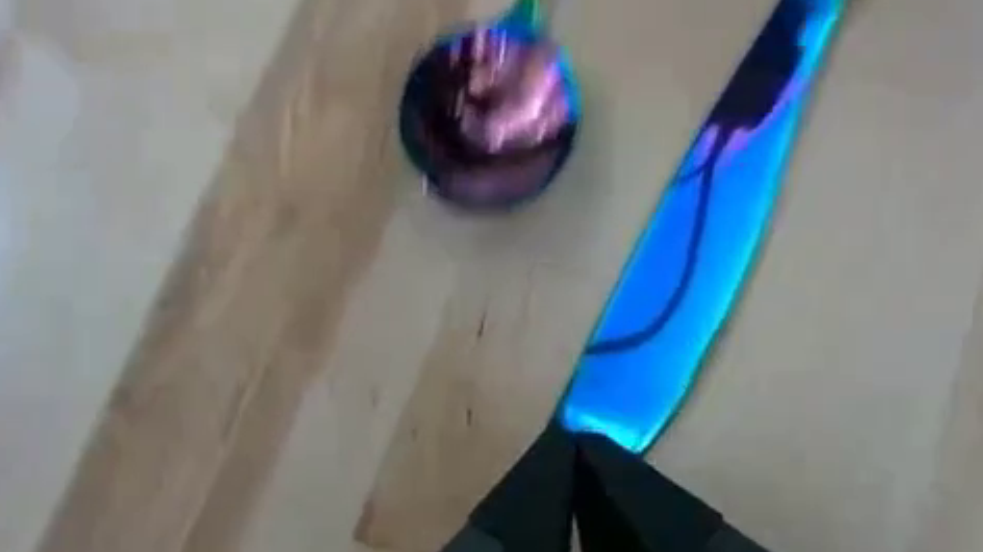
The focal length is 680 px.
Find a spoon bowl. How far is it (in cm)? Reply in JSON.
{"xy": [490, 111], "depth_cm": 11.2}
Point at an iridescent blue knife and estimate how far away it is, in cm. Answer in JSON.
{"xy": [707, 234], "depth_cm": 12.0}
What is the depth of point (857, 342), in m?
0.122
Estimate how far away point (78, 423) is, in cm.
10.8
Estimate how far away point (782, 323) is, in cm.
12.1
